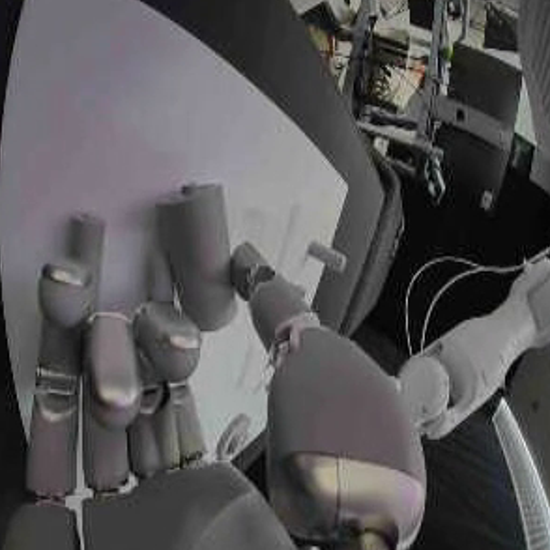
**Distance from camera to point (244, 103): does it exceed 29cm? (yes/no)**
no

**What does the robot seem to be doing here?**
It seems to be reaching its hand toward some grey objects, perhaps to pick one up.

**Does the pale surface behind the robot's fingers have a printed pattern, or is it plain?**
It looks plain, with no printed pattern.

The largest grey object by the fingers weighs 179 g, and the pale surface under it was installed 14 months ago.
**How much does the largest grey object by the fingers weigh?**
179 g

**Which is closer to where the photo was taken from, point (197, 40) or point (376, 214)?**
I'd say point (197, 40).

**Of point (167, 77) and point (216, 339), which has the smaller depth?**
That's point (167, 77).

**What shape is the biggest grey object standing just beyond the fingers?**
It is roughly a cylinder.

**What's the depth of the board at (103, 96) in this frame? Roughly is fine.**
Maybe 8cm.

